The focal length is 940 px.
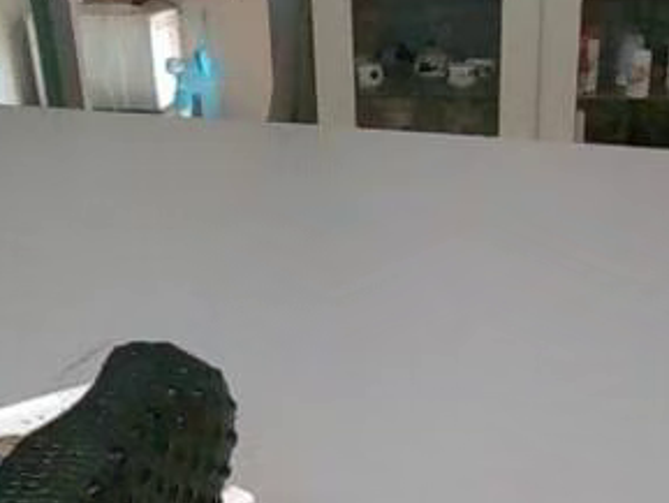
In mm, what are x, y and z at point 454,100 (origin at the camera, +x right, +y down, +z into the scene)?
(175, -218, 1370)

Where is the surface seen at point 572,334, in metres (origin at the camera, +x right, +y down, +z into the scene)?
(0.103, 0.036, 0.397)

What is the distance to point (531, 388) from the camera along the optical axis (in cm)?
35.4

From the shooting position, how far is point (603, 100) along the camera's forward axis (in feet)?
4.386

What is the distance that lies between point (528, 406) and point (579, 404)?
0.064ft

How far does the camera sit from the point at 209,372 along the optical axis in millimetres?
102

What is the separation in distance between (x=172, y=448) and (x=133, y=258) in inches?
16.87

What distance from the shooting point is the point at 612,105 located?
133.6 cm

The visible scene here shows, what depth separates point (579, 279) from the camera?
45.7cm

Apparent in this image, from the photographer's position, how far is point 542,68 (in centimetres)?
133.0

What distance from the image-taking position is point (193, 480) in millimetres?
93

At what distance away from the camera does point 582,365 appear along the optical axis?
0.371 meters

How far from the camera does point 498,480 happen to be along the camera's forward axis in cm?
29.6

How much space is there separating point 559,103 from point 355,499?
3.703 feet

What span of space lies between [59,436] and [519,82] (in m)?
1.316

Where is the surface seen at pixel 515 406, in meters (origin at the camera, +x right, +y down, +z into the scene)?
(0.067, 0.058, 0.341)
